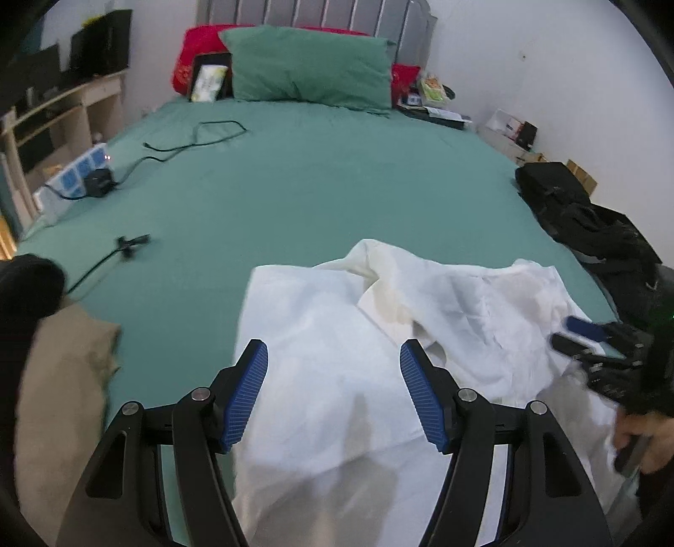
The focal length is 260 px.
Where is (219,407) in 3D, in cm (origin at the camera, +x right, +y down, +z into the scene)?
(-3.5, 4.1, 6.7)

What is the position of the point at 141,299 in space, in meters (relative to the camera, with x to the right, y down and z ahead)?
(-0.187, 0.023, 0.203)

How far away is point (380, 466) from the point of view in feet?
0.46

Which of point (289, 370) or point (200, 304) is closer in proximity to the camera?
point (289, 370)

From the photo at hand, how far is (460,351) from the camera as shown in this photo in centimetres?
18.2

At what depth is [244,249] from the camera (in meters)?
0.27

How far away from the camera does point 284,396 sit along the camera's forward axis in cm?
16.6

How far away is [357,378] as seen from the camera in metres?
0.18

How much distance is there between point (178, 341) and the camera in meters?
0.19

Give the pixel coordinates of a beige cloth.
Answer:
[63,379]

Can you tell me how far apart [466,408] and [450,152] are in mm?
805

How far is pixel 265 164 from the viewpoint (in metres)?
0.41

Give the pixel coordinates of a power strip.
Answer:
[80,177]

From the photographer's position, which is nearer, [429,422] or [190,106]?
[429,422]

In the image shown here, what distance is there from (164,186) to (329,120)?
0.54 meters

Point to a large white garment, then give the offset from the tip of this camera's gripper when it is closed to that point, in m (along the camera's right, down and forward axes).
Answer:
[346, 362], offset (0.010, 0.031, 0.058)

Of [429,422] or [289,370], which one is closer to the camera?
[429,422]

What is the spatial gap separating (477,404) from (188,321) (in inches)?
8.56

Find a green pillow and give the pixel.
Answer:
[312,67]

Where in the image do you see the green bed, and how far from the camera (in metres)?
[320,185], 0.383 metres

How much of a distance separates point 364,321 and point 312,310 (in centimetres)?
4.4

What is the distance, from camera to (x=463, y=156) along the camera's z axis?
2.213ft
